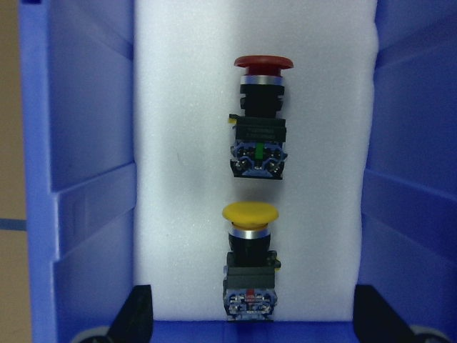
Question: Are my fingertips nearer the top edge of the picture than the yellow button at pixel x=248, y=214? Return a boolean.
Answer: False.

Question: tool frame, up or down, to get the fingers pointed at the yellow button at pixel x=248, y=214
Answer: Move the gripper up.

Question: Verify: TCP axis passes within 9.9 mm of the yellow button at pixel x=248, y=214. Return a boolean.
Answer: false

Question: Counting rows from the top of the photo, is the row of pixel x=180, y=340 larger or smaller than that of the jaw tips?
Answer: The row number is larger for pixel x=180, y=340.

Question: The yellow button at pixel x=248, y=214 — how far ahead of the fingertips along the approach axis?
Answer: Around 6.3 cm to go.

